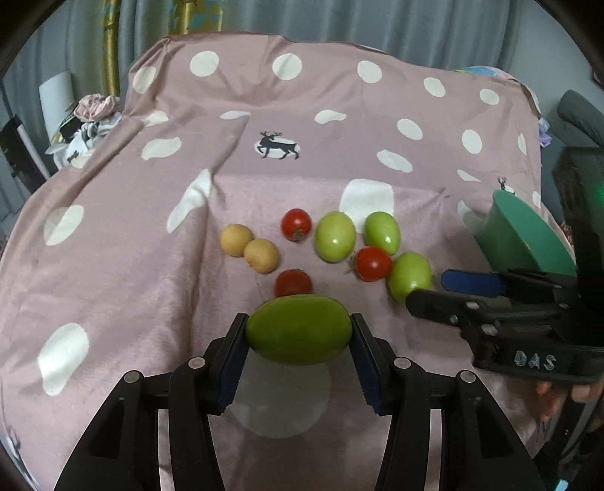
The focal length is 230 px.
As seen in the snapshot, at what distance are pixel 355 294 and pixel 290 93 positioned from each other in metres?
0.472

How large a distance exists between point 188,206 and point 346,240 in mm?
136

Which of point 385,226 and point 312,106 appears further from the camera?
point 312,106

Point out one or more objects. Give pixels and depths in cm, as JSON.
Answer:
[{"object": "pink dotted bedspread", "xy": [113, 234], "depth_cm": 18.1}]

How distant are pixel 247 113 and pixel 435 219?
1.369 ft

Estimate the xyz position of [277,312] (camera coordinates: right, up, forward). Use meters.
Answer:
(-0.010, -0.024, 0.100)

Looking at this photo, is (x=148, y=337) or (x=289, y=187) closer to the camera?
(x=148, y=337)

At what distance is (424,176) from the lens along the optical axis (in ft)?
1.107

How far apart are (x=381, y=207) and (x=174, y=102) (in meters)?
0.491

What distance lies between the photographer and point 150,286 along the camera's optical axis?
0.436 ft

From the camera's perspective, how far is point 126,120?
31.7 centimetres

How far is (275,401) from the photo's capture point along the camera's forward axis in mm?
123

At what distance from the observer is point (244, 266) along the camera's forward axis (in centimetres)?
18.3

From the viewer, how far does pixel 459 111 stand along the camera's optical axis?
0.429m

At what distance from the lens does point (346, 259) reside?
0.668 feet

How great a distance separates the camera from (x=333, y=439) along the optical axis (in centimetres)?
11.0

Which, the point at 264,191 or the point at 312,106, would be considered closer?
the point at 264,191

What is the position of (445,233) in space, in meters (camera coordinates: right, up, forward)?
(0.163, 0.027, 0.224)
